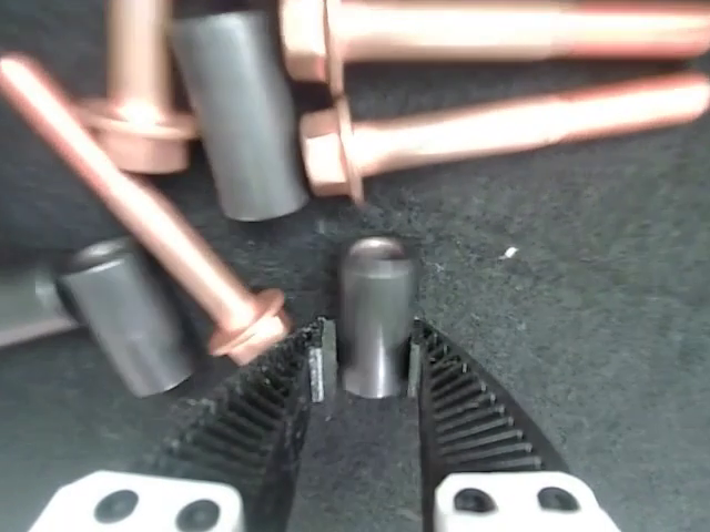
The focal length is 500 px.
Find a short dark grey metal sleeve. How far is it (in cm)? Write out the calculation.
Position in the image: (375, 299)
Opposite edges: (376, 398), (378, 236)
Size in the image = sqrt((378 - 376)^2 + (398 - 236)^2) = 162 px
Real size ≈ 4.0 cm
Distance = focal length * real size / size in the image = 500 * 4.0 / 162 = 12.3 cm
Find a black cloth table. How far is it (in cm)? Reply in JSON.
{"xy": [577, 333], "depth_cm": 13.4}
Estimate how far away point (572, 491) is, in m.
0.074
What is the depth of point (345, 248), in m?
0.121
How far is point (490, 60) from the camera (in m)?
0.098
